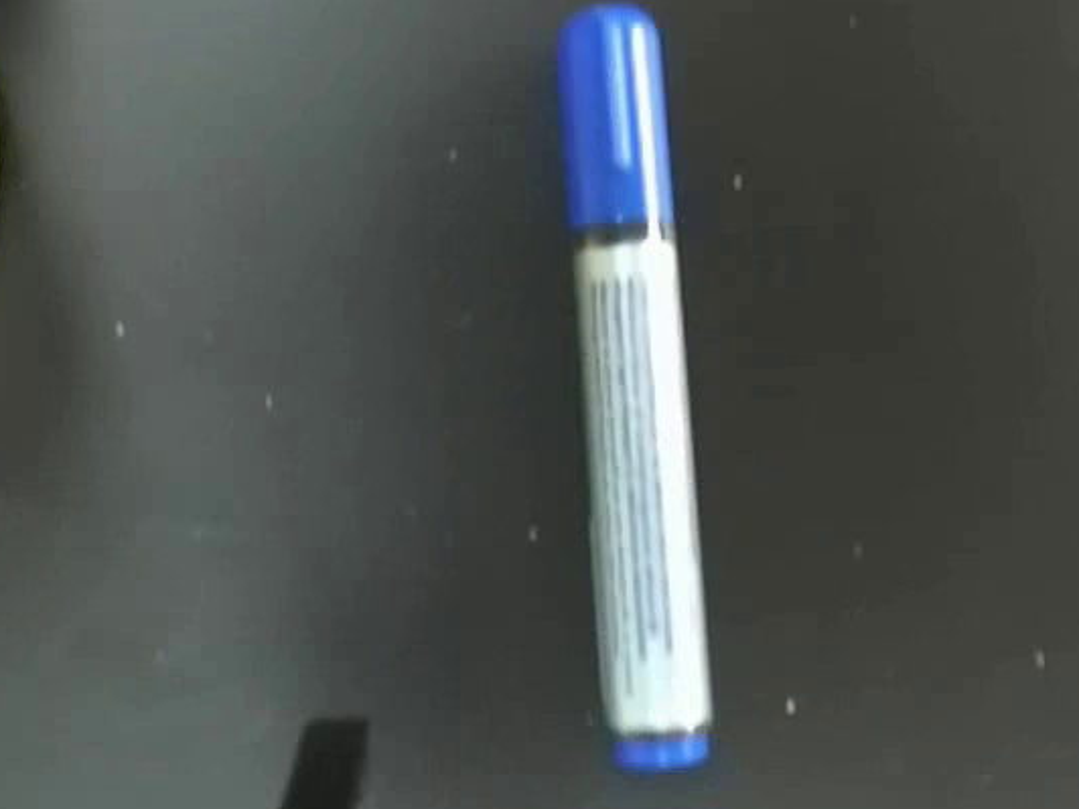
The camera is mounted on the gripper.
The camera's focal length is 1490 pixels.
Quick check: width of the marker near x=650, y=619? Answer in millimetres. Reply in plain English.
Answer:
To grasp the marker near x=650, y=619, the gripper must open about 17 millimetres.
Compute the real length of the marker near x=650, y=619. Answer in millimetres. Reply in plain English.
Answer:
Measured end to end, the marker near x=650, y=619 is approximately 130 millimetres.
